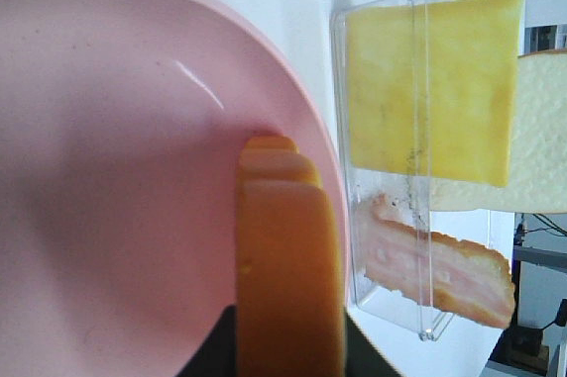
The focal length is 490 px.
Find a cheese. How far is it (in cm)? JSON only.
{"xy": [472, 49], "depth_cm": 20.8}
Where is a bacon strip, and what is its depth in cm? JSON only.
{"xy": [474, 288], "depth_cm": 24.2}
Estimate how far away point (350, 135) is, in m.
0.27
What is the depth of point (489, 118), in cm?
21.3
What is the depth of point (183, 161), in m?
0.18
